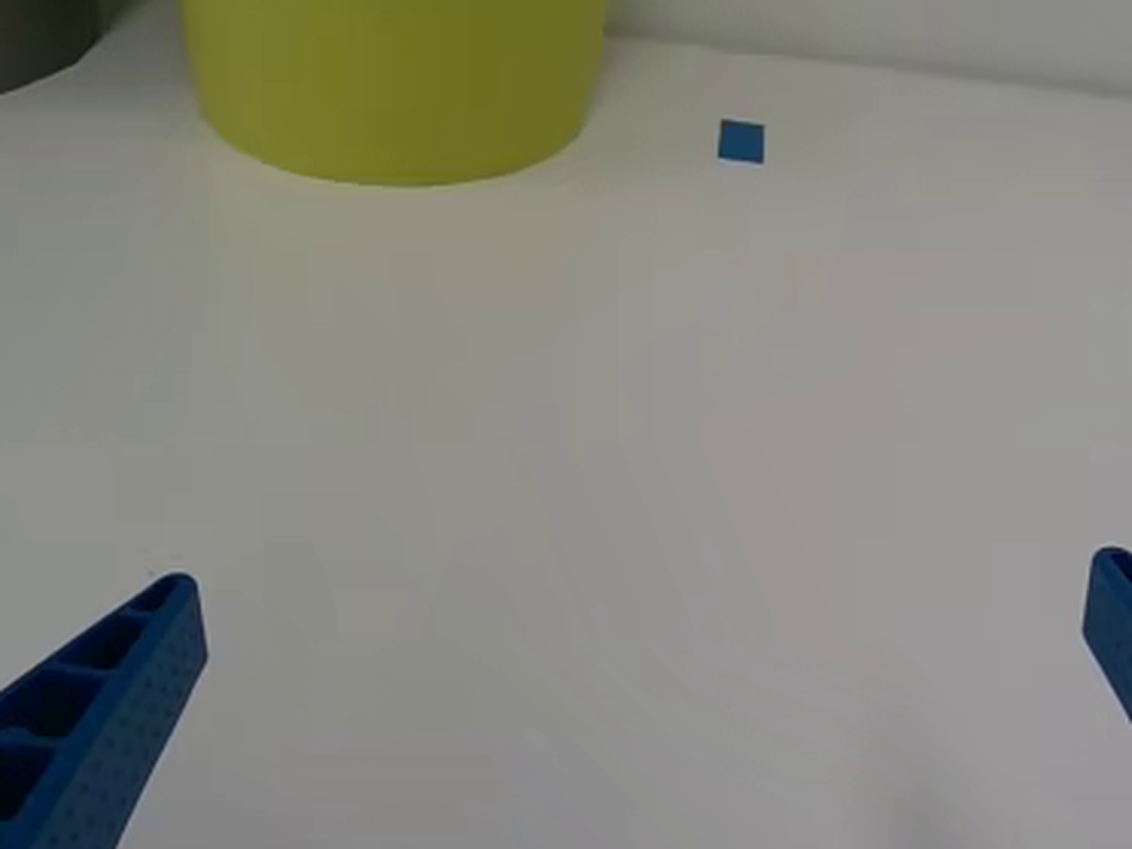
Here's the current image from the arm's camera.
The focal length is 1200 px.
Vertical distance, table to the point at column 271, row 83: 3 cm
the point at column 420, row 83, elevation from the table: 4 cm
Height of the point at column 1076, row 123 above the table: 0 cm
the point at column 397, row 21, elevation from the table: 6 cm
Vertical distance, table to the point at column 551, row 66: 4 cm
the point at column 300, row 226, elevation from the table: 0 cm
